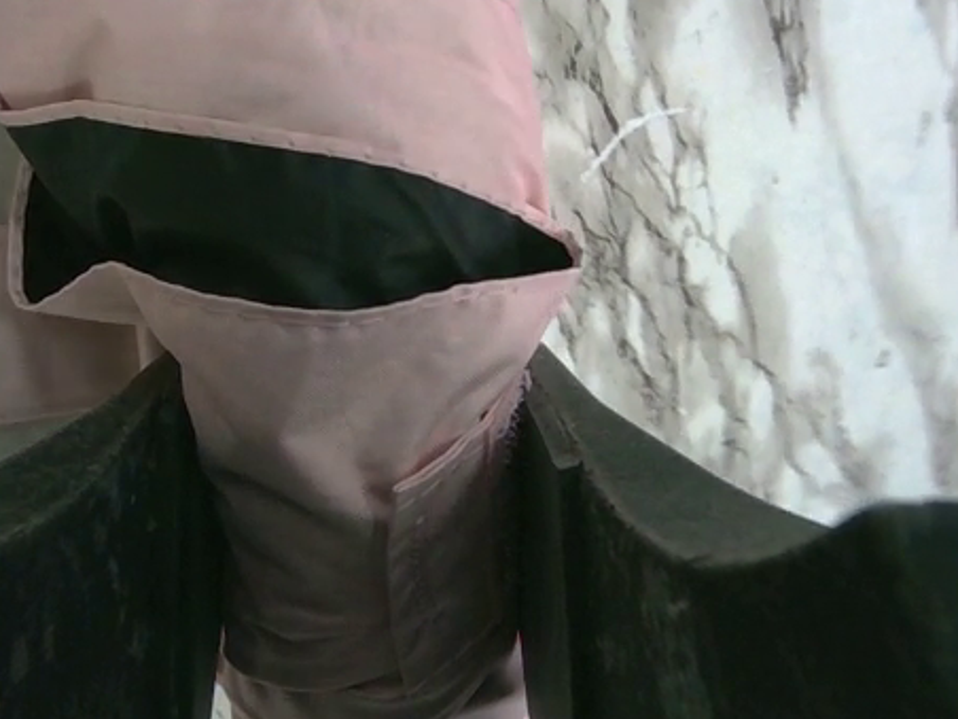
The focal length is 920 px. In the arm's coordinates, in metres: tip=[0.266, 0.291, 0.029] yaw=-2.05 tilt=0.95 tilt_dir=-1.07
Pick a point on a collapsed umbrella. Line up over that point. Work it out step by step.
Collapsed umbrella: pixel (285, 56)
Spot straight below the gripper: (299, 321)
Offset right in the image ≈ -0.035 m
Offset up in the image ≈ 0.044 m
Image right, in the arm's axes = (cos(yaw), sin(yaw)) = (cos(-2.05), sin(-2.05)) = (-0.461, -0.887)
Image up, in the arm's axes = (-sin(yaw), cos(yaw)) = (0.887, -0.461)
Move = offset right × image right + offset up × image up = -0.035 × (-0.461, -0.887) + 0.044 × (0.887, -0.461) = (0.055, 0.011) m
New position = tip + move = (0.266, 0.291) + (0.055, 0.011) = (0.321, 0.302) m
Distance to move = √(0.055² + 0.011²) = 0.056 m
Lined up before the move (within 0.02 m)? 0.056 ≥ 0.02, so no
